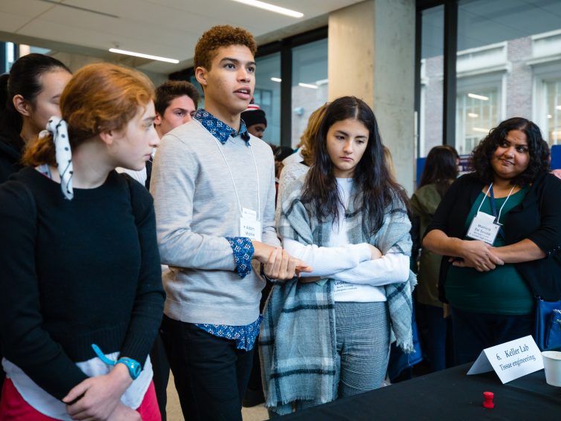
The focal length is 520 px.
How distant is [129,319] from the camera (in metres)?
1.09

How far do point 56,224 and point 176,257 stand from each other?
1.19 ft

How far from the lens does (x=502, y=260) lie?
2.00 metres

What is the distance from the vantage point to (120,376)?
1.00m

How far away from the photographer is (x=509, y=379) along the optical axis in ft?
4.14

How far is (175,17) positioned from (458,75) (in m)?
3.27

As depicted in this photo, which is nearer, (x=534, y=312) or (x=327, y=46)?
(x=534, y=312)

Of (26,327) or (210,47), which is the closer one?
(26,327)

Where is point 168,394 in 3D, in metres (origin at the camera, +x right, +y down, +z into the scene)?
(-0.64, 1.05, 2.99)

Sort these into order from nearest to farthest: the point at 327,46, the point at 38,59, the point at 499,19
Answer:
the point at 38,59 → the point at 499,19 → the point at 327,46

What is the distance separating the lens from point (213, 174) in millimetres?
1363

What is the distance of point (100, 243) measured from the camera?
1.02 metres

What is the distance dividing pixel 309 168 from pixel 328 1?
4001 millimetres

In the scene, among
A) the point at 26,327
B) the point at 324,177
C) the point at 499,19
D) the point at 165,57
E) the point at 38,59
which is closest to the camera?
the point at 26,327

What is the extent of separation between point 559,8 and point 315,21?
2575 millimetres

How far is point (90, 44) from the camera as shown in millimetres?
7237

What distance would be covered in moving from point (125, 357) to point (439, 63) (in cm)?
565

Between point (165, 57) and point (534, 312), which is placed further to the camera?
point (165, 57)

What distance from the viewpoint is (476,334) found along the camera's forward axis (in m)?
2.09

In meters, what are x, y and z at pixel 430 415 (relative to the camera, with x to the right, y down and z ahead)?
(0.30, 0.41, 1.05)

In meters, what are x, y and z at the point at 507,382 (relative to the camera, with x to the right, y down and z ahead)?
(0.55, 0.41, 1.25)

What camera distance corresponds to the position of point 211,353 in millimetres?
1313

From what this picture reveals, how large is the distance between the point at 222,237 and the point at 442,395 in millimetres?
640
